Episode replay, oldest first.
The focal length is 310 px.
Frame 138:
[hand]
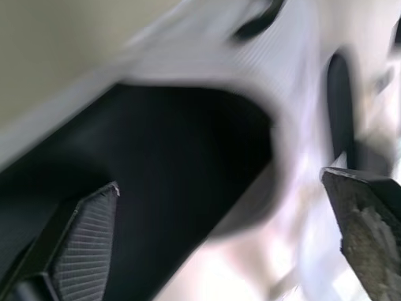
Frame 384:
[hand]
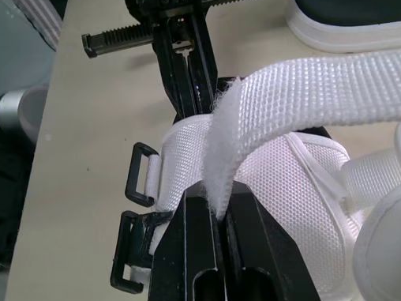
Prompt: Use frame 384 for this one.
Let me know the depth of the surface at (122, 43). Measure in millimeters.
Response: 191 mm

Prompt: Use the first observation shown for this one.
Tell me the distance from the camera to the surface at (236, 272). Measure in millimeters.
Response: 241 mm

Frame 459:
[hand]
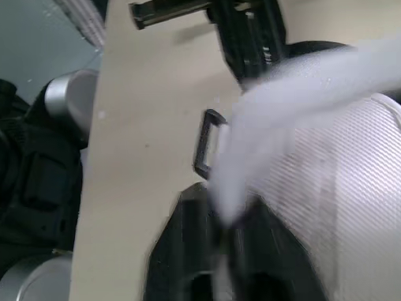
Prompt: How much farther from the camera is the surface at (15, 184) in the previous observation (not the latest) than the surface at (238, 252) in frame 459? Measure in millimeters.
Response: 265 mm

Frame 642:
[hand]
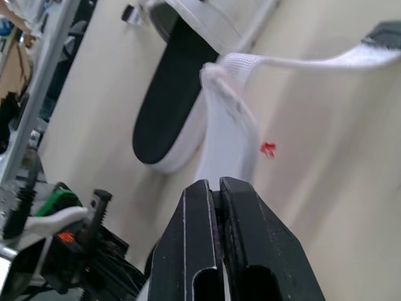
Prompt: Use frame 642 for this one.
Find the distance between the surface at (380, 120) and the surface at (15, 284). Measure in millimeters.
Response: 243 mm

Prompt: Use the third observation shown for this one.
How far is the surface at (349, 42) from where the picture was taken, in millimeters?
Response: 178 mm

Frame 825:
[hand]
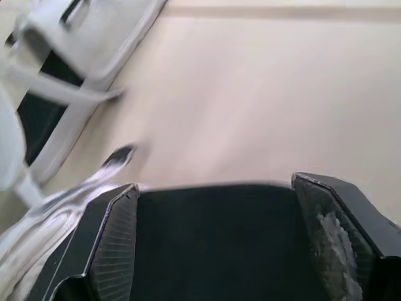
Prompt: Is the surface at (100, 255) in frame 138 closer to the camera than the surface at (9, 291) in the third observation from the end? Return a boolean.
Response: true

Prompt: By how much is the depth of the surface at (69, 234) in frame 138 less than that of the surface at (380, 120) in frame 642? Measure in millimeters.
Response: 98 mm

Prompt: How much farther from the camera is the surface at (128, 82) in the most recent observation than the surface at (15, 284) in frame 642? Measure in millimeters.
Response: 74 mm

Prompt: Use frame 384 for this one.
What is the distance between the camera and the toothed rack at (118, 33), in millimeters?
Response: 190 mm

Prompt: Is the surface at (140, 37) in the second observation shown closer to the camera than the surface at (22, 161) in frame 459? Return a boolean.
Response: true

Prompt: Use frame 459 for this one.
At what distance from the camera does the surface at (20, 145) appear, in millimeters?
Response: 305 mm

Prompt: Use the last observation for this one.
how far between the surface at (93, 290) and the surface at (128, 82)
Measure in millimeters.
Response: 232 mm

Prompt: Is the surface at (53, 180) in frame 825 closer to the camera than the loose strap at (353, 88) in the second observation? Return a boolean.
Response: false

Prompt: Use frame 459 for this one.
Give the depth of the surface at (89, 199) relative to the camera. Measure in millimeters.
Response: 205 mm

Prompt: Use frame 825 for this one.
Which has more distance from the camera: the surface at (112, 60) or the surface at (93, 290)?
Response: the surface at (112, 60)

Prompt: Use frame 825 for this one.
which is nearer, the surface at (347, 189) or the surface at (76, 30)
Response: the surface at (347, 189)

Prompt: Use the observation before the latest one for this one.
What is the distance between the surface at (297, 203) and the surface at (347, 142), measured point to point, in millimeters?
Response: 44 mm

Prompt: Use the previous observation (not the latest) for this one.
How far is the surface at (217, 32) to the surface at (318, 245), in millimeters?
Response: 160 mm

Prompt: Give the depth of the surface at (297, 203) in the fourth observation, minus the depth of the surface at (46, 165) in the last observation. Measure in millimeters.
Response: -79 mm

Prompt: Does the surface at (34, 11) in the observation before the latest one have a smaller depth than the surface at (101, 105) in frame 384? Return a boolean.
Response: false

